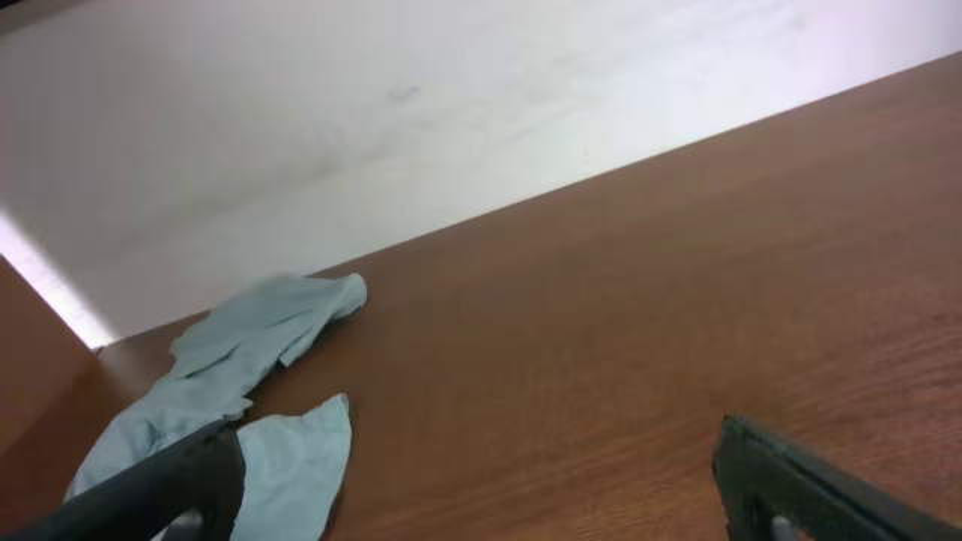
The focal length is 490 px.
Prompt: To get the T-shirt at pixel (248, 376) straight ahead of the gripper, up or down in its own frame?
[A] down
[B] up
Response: [A] down

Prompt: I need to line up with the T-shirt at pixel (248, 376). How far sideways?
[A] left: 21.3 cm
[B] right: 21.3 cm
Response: [A] left: 21.3 cm

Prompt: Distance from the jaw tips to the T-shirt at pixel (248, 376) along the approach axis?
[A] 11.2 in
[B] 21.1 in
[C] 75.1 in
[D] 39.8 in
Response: [A] 11.2 in

